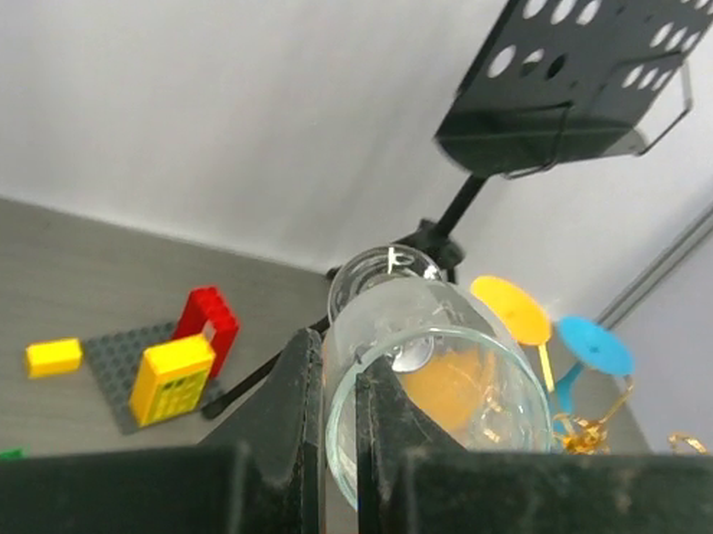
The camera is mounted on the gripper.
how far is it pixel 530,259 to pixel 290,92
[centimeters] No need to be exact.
53 cm
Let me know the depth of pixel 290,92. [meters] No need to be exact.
0.81 m
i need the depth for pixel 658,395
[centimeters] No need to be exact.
110 cm
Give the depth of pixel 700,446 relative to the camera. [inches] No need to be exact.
39 in
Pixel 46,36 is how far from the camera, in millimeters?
714 mm
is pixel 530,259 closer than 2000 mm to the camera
Yes
